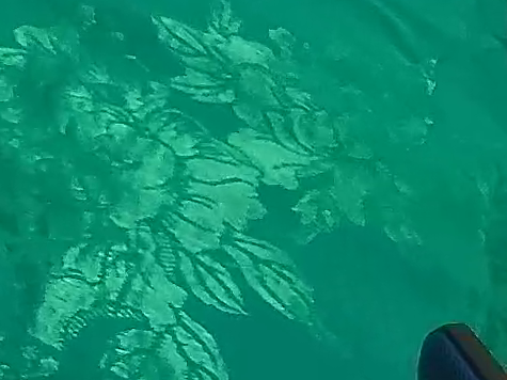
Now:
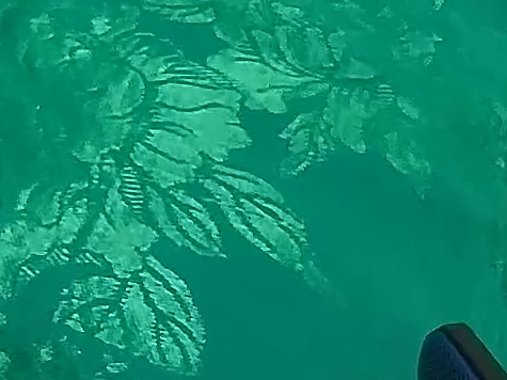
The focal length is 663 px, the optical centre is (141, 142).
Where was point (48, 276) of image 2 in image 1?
[94, 328]
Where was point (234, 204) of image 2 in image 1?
[253, 269]
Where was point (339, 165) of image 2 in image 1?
[343, 236]
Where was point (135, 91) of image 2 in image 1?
[166, 164]
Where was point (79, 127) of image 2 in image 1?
[118, 195]
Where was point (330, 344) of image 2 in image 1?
out of view
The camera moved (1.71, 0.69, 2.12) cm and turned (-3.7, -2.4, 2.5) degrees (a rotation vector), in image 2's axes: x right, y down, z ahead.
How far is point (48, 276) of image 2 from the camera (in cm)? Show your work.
In image 1: (94, 328)
Lens distortion: too large to triangulate
Depth by eye ~ 14.1 cm
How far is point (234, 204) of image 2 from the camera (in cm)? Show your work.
In image 1: (253, 269)
Lens distortion: small
Corrected for the turn = (253, 269) rotated by (3.7, 2.4, -2.5) degrees = (285, 220)
Parallax in x = 285 - 234 = 51 px
Pixels from centre = 285 - 141 = 144 px
Depth = (focal length * move right - pixels from centre * move ahead) / parallax = (663 * 1.71 - 144 * 2.12) / 51 = (1133.73 - 305.28) / 51 = 828.45 / 51 = 16.2 cm
